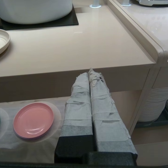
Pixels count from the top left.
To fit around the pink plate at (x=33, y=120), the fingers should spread 19.2 centimeters.
